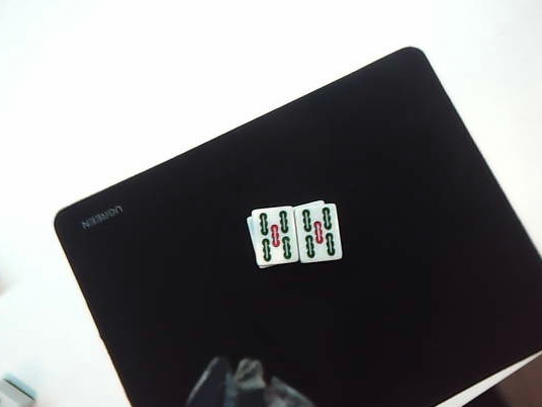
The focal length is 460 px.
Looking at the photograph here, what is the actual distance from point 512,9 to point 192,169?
335mm

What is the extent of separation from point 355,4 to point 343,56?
5.3 centimetres

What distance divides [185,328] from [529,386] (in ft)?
1.071

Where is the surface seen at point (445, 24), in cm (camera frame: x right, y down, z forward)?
(16.4, -16.8, 42.8)

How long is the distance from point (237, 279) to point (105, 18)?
0.896 ft

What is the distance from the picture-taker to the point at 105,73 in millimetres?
426

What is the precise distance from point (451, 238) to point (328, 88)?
0.566 ft

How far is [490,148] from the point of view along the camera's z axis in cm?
41.2

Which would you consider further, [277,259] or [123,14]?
[123,14]

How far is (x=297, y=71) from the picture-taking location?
16.68 inches

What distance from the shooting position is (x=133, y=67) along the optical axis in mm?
426

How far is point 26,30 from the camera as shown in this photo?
432 mm

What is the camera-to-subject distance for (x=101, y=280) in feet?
1.308

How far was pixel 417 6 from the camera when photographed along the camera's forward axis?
1.412 ft

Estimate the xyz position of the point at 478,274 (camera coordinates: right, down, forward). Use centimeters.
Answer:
(17.8, 6.1, 39.4)

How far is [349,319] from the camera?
0.391 meters

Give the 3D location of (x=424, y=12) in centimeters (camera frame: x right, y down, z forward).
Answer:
(14.5, -18.0, 43.0)

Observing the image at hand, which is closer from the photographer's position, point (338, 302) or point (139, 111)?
point (338, 302)

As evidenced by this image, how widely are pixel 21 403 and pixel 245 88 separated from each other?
320 millimetres

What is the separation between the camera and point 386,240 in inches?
15.72
